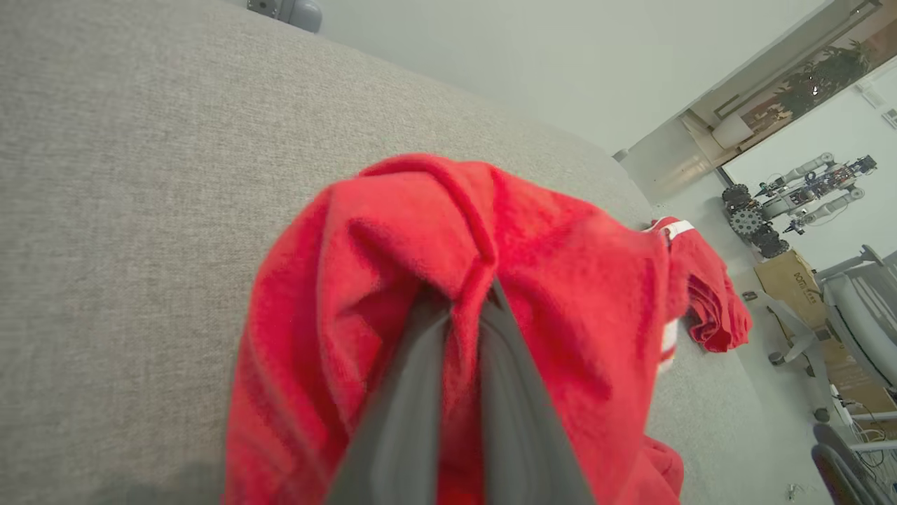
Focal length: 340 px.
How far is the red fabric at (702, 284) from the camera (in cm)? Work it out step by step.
Actual span ≈ 12.8 cm
Edge pixels: (680, 233), (730, 349)
Span in pixels = √((730 − 680)² + (349 − 233)²) = 126 px
Distance = focal length × actual span ÷ span in pixels = 340 × 12.8 ÷ 126 = 34.5 cm
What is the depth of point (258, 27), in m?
0.228
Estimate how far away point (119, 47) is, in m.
0.153
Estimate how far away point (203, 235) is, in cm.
13.1
